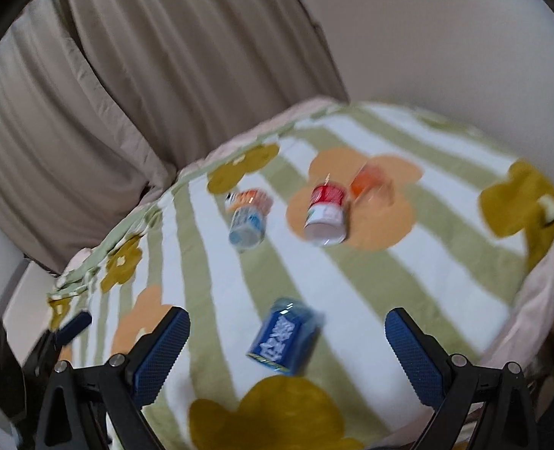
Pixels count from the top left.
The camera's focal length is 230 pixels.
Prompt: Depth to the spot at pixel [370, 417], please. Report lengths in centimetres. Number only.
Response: 16.3

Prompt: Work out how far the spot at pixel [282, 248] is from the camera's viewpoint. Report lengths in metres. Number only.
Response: 0.400

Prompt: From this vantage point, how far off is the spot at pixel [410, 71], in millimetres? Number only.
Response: 571

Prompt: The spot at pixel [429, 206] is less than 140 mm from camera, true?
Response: No

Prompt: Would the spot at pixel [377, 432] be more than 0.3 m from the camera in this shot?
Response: No

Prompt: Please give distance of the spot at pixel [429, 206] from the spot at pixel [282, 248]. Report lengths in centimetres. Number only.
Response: 25.6

